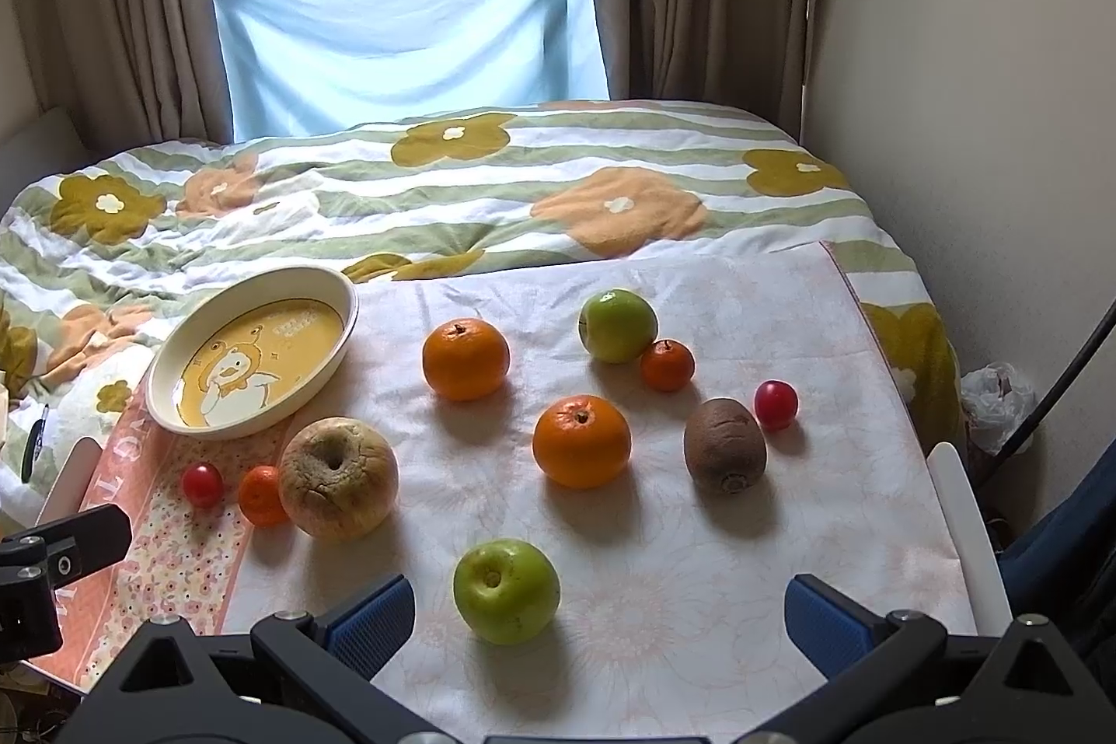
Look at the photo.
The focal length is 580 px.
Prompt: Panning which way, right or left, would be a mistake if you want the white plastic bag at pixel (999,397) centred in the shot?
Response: Left.

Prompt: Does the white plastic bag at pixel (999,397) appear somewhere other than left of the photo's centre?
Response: Yes.

